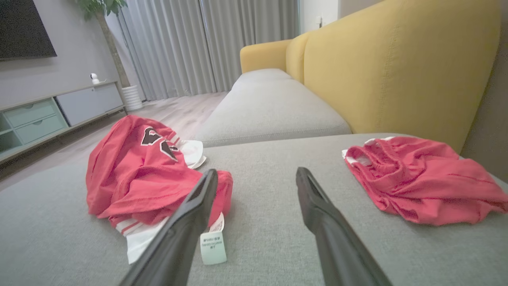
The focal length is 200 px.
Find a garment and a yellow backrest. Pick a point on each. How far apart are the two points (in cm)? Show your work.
Garment: pixel (141, 179), depth ≈ 26.9 cm
Yellow backrest: pixel (399, 60), depth ≈ 46.9 cm
Offset in the image plane ≈ 58.4 cm
Depth offset = 46.9 - 26.9 = 20.0 cm
Total distance = sqrt(offset in the image plane^2 + depth offset^2) = sqrt(58.4^2 + 20.0^2) = 61.7 cm
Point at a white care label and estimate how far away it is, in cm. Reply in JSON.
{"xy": [210, 238], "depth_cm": 20.5}
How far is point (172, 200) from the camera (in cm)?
22.9
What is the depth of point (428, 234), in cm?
20.5
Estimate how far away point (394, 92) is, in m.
0.506
